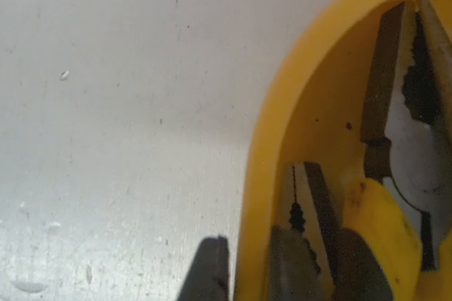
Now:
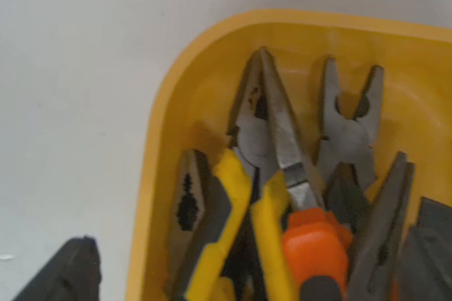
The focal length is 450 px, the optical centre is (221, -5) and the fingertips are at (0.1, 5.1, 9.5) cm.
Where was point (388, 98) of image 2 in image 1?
out of view
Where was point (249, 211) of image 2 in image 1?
[417, 296]
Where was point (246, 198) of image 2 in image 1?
[414, 276]
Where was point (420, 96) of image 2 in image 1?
out of view
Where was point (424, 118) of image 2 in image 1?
out of view
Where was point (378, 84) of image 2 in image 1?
out of view
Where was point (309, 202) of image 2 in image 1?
out of view
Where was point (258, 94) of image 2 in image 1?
[420, 79]
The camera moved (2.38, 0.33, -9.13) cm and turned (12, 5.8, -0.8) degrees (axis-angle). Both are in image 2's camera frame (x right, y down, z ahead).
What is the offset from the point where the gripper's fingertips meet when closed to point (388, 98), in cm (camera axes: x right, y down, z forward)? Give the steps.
Same point in image 1: out of view, so can't triangulate
Estimated depth: about 23.7 cm
Right of the camera: about 8.7 cm
Down from the camera: about 5.1 cm
Offset = (right, down, depth) - fingertips = (8.7, 5.1, 23.7) - (0.1, 5.1, 9.5) = (8.6, 0.0, 14.2) cm
Would the fingertips close on that exact spot? no
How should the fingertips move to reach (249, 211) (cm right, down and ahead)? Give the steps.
Same point in image 1: (417, 296)
Lens distortion: small
Corrected for the turn = (417, 296) rotated by (-12, -5.8, 0.8) degrees = (390, 442)
Parallax in y = 442 - 211 = 231 px
Pixels from centre = 442 - (-5) = 447 px
Depth = (focal length * move down - pixels from centre * move ahead) / parallax = (450 * 0.33 - 447 * (-9.13)) / 231 = (148.5 - (-4081.11)) / 231 = 4229.61 / 231 = 18.3 cm
Right of the camera: about 1.1 cm
Down from the camera: about 8.2 cm
Offset = (right, down, depth) - fingertips = (1.1, 8.2, 18.3) - (0.1, 5.1, 9.5) = (1.0, 3.1, 8.8) cm
Would the fingertips close on that exact spot? no
